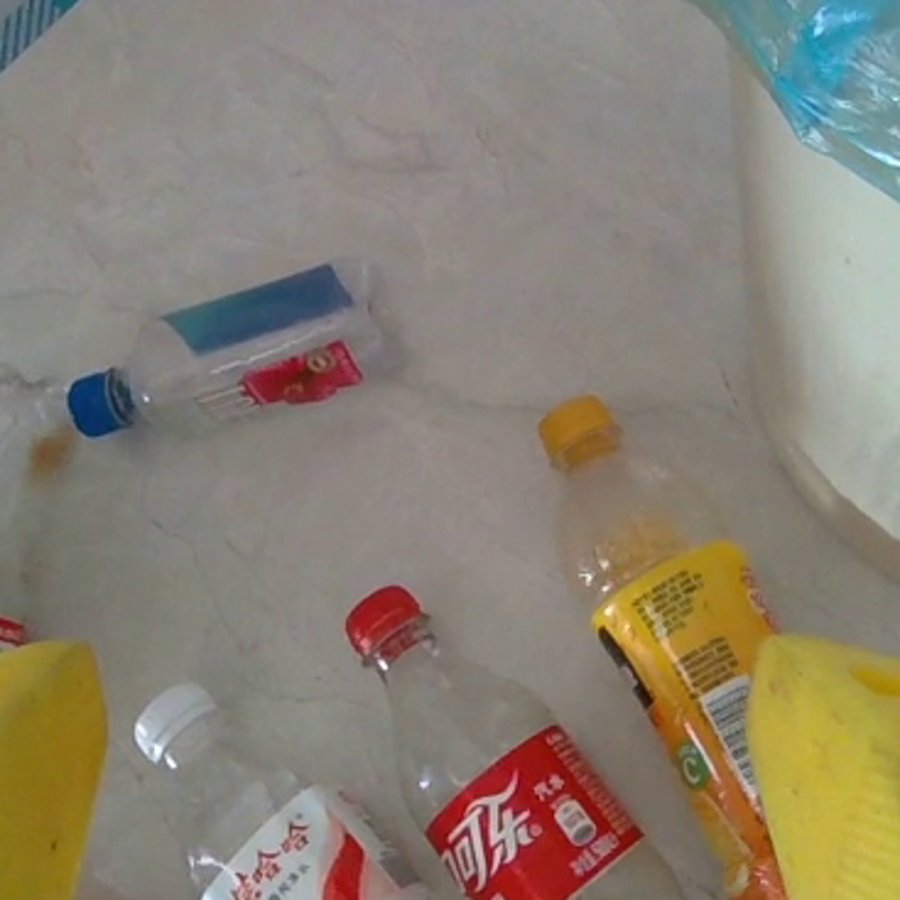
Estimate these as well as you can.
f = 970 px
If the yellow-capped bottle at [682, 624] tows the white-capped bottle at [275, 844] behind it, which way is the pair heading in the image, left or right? right
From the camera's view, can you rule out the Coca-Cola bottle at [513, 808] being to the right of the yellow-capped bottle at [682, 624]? yes
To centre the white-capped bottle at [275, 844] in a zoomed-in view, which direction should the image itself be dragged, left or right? right
